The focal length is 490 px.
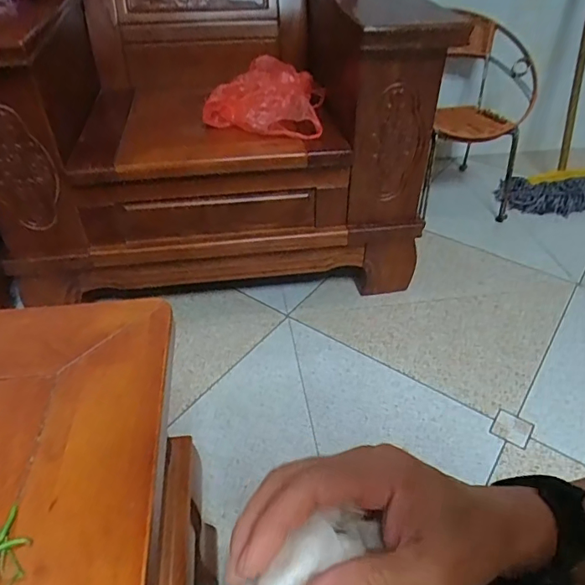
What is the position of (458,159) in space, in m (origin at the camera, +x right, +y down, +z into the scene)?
(0.692, -0.553, 2.044)

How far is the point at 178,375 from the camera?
110.0cm

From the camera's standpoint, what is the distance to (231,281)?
124.5 centimetres

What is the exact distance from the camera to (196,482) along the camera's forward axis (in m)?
0.584

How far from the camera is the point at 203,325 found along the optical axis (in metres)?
1.207

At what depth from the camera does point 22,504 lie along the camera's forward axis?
311 millimetres

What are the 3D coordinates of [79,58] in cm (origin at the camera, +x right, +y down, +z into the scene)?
(-51.0, -56.0, 117.4)

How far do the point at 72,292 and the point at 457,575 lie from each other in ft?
3.607

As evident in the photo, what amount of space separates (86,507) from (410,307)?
108.7 cm

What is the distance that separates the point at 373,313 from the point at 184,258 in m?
0.495

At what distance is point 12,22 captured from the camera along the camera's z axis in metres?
1.006

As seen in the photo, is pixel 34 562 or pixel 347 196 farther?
pixel 347 196

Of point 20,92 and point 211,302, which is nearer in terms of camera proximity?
point 20,92

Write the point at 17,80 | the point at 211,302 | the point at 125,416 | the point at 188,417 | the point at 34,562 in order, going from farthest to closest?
1. the point at 211,302
2. the point at 188,417
3. the point at 17,80
4. the point at 125,416
5. the point at 34,562

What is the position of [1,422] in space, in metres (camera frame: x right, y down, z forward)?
(-0.214, 0.096, 0.361)

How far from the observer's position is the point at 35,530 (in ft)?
0.976

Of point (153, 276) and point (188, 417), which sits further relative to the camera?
point (153, 276)

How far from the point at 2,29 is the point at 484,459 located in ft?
4.257

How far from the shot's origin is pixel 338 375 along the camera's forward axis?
1.084 metres

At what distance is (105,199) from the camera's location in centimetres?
99.9

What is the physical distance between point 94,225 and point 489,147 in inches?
66.48

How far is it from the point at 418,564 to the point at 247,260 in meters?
0.998

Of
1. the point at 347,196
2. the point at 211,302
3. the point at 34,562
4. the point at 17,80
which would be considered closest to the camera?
the point at 34,562
